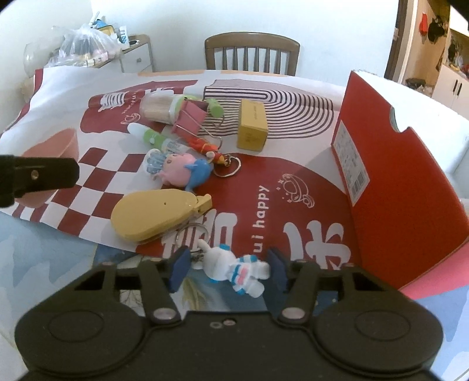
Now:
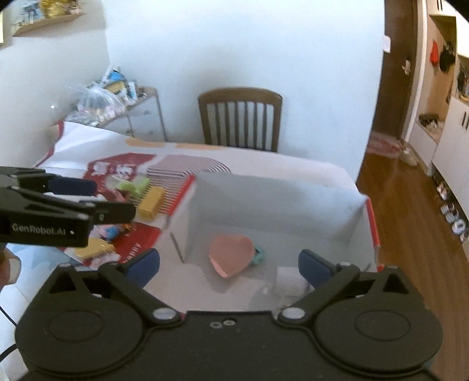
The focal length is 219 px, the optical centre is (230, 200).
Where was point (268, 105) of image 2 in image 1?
[282, 53]
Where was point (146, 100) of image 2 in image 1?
[139, 47]
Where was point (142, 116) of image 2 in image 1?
[135, 64]
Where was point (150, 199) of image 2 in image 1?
[254, 114]
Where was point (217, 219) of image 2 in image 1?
hidden
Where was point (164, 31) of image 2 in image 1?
out of view
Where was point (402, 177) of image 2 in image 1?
hidden
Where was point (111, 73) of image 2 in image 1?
[95, 21]
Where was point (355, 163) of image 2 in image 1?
hidden
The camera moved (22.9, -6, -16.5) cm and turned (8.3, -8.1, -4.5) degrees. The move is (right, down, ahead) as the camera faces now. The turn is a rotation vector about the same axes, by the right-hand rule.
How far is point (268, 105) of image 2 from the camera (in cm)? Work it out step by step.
Match in image 1: (282, 53)
Lens distortion: too large to triangulate
Estimated depth ≈ 108.4 cm
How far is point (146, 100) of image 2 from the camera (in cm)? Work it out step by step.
Match in image 1: (139, 47)
Lens distortion: too large to triangulate
Estimated depth ≈ 111.3 cm
